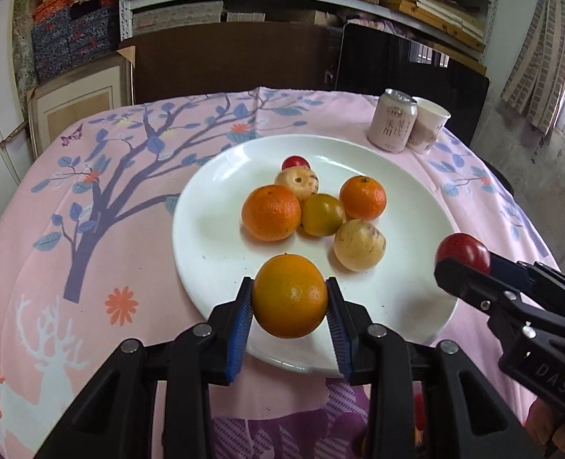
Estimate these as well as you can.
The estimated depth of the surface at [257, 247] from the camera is 20.2 cm.
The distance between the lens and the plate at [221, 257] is 18.9 cm.
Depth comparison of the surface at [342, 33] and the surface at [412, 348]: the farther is the surface at [342, 33].
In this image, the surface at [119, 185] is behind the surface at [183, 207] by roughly 5.8 cm.
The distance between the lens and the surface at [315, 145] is 28.0 cm.
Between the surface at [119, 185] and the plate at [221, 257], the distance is 17.4 cm.
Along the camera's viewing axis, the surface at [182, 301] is 17.0 cm out.
